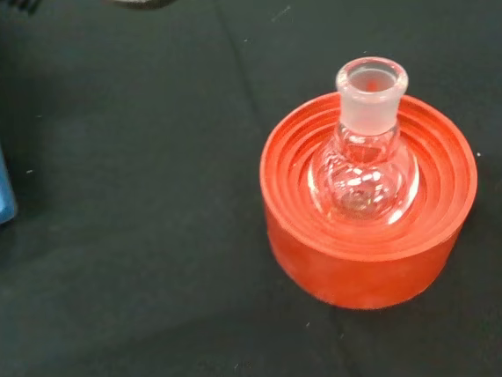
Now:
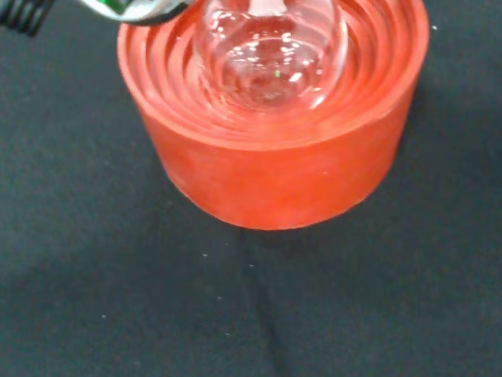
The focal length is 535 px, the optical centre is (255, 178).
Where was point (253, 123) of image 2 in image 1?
[350, 235]
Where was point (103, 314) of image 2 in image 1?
[236, 364]
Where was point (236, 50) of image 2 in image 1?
[340, 181]
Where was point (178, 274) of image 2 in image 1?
[287, 337]
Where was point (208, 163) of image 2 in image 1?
[321, 263]
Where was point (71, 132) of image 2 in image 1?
[206, 222]
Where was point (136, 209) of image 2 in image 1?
[255, 285]
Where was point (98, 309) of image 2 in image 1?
[232, 359]
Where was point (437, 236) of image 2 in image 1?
[480, 322]
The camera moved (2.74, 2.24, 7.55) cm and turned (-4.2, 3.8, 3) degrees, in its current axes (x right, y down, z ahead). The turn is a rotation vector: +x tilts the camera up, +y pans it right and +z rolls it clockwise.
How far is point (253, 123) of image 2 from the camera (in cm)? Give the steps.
Match in image 1: (350, 235)
Lens distortion: small
With the camera's turn undone = (350, 235) rotated by (4.2, -3.8, -3) degrees = (315, 191)
Disparity in y = 191 - 123 = 68 px
Pixels from centre = 191 - 178 = 13 px
Depth = (focal length * move down - pixels from centre * move ahead) / disparity = (535 * 2.24 - 13 * 7.55) / 68 = (1198.4 - 98.15) / 68 = 1100.25 / 68 = 16.2 cm
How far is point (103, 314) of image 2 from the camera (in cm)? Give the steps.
Match in image 1: (236, 364)
Lens distortion: small
With the camera's turn undone = (236, 364) rotated by (4.2, -3.8, -3) degrees = (210, 323)
Disparity in x = 210 - 103 = 107 px
Pixels from centre = 210 - 255 = -45 px
Depth = (focal length * move right - pixels from centre * move ahead) / disparity = (535 * 2.74 - (-45) * 7.55) / 107 = (1465.9 - (-339.75)) / 107 = 1805.65 / 107 = 16.9 cm
